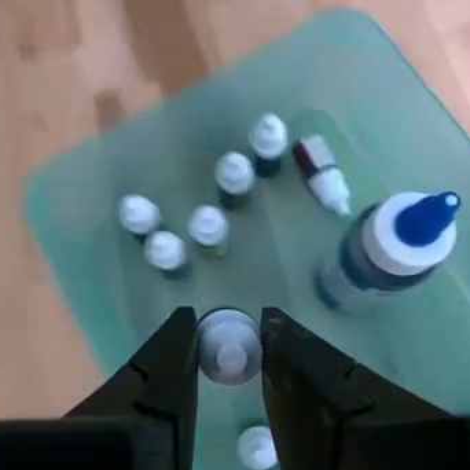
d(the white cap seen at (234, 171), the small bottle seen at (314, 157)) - 51 mm
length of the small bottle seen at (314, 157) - 48 mm
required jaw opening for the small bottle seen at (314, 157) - 19 mm
